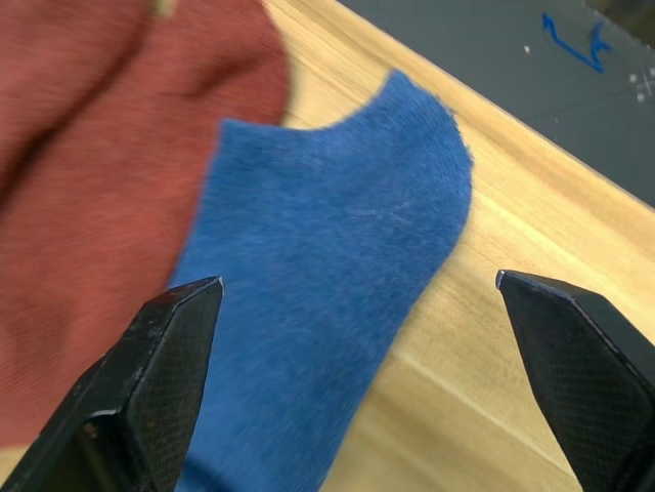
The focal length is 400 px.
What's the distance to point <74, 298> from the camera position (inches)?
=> 5.5 inches
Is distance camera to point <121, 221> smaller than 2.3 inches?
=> no
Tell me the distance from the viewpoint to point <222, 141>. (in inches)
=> 5.7 inches
